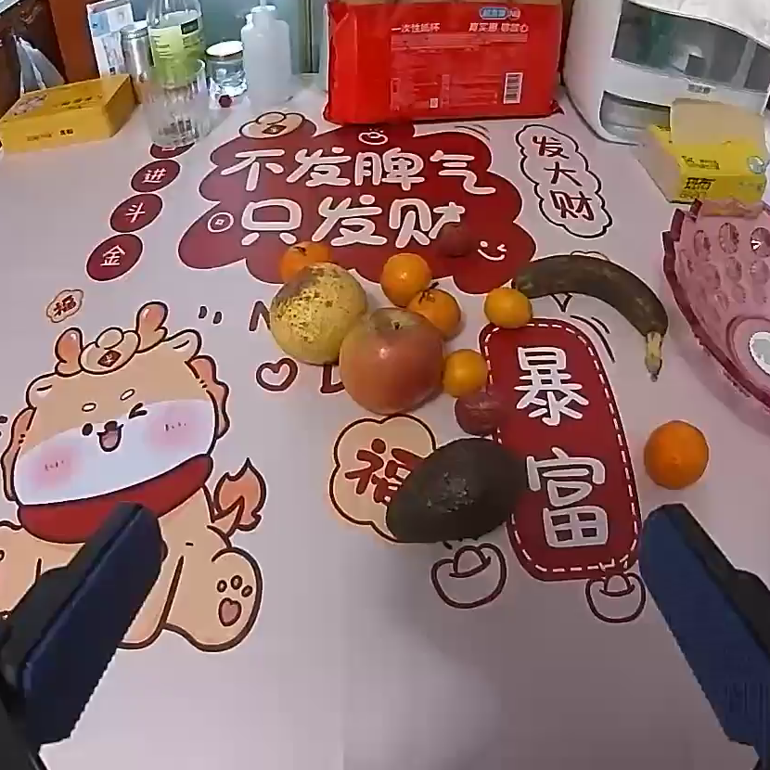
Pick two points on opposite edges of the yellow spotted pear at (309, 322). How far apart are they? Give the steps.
Actual size ≈ 6.9 cm
Endpoints: (289, 355), (343, 269)
Apparent size = √((343 − 289)² + (355 − 269)²) = 102 px
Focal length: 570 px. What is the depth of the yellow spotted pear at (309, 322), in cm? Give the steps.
Distance from the camera = focal length × actual size ÷ apparent size = 570 × 6.9 ÷ 102 = 38.6 cm
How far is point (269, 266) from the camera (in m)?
0.478
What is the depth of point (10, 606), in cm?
27.6
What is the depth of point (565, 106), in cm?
70.5
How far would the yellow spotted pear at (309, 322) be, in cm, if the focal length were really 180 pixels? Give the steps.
Distance from the camera = focal length × actual size ÷ apparent size = 180 × 6.9 ÷ 102 = 12.2 cm
